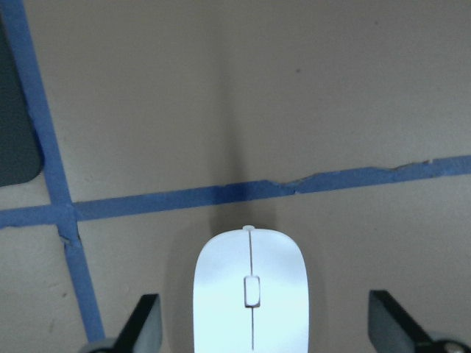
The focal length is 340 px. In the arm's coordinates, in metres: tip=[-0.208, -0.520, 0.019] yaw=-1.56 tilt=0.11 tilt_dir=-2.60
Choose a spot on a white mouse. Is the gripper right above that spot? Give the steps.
White mouse: at (251, 293)
Where the gripper would land: (261, 294)
Offset right in the picture ≈ -0.005 m
Offset up in the picture ≈ 0.001 m
Picture right, in the arm's axes = (cos(yaw), sin(yaw)) = (cos(-1.56), sin(-1.56)) = (0.011, -1.000)
Picture up, in the arm's axes = (-sin(yaw), cos(yaw)) = (1.000, 0.011)
Move = offset right × picture right + offset up × picture up = -0.005 × (0.011, -1.000) + 0.001 × (1.000, 0.011) = (0.001, 0.005) m
Target = tip + move = (-0.208, -0.520) + (0.001, 0.005) = (-0.207, -0.515) m
Distance to move = √(0.001² + 0.005²) = 0.005 m
Lined up (within 0.02 m)? 0.005 < 0.02, so yes
